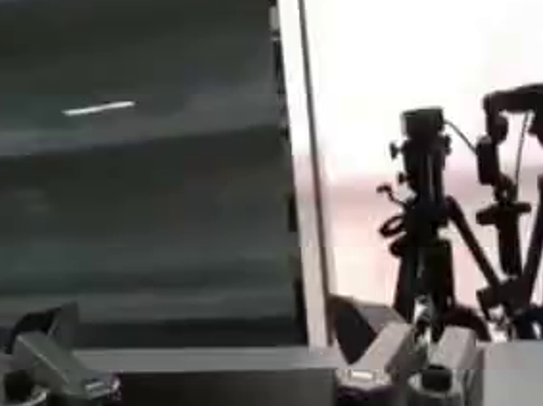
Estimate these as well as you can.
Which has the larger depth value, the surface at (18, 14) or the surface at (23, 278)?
The surface at (23, 278)
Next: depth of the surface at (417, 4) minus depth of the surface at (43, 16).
~0.26 m
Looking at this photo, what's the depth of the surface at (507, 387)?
~0.54 m
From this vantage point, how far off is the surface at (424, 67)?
~1.70 m
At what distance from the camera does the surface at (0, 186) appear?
~1.68 m
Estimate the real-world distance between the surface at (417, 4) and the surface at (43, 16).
~0.96 m
